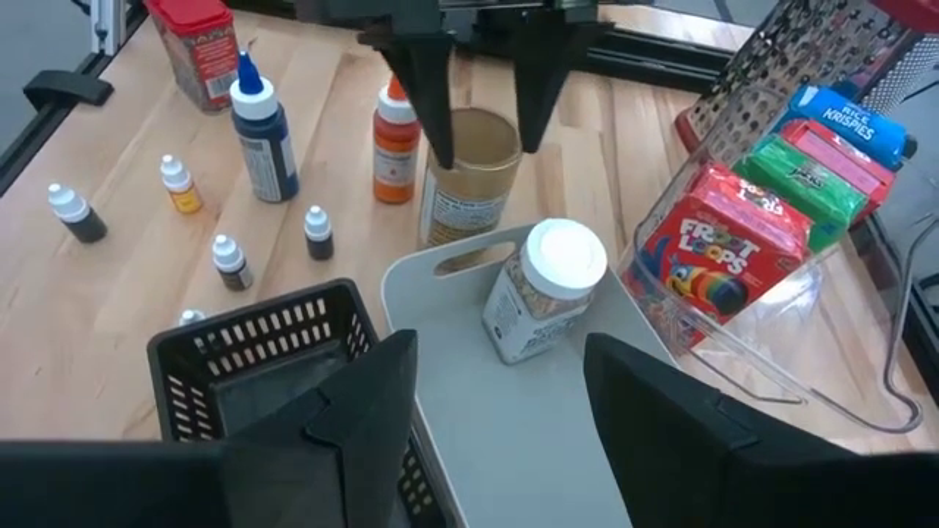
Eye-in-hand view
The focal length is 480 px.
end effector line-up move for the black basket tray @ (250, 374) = Left: 0.15m and down: 0.11m
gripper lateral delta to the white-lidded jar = Right: 0.03m
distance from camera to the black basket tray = 0.30m
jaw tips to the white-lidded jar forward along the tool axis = 0.14m
